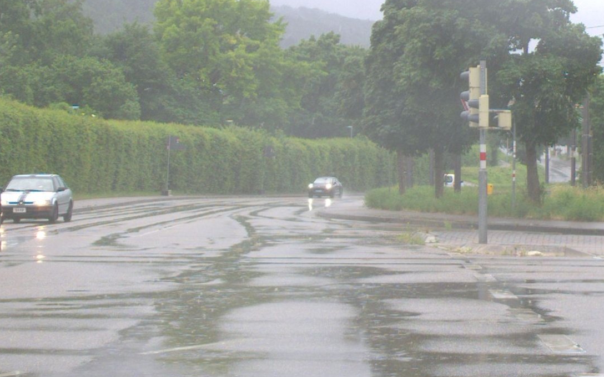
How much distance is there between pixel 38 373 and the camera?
1339cm

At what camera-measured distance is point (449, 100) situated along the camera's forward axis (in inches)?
2130

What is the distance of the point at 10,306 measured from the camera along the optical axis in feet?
63.3

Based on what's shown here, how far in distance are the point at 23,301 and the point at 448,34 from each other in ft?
113

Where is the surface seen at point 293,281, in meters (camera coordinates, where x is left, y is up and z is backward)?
(0.10, -1.15, -23.73)

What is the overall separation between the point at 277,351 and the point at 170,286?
7.46 metres

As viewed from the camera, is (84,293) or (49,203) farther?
(49,203)

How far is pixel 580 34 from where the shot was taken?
2088 inches

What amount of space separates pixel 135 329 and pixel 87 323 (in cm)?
63

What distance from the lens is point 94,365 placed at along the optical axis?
14.2 metres

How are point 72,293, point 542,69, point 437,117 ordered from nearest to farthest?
1. point 72,293
2. point 542,69
3. point 437,117

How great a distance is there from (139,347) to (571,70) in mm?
37432

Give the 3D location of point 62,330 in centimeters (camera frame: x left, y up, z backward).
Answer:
(208, -122, -1661)

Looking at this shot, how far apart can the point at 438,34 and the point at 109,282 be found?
1199 inches

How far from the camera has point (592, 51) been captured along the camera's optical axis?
5344 centimetres

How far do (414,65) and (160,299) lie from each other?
34266 mm

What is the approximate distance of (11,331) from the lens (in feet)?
54.4

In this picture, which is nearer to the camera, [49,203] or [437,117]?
[49,203]

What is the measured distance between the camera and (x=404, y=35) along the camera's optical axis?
64.0m

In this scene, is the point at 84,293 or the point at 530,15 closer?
the point at 84,293

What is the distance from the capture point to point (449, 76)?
52.8 meters

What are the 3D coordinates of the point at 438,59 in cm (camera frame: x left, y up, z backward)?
(-379, 359, -5286)

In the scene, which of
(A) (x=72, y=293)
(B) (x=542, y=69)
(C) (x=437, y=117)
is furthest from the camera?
(C) (x=437, y=117)
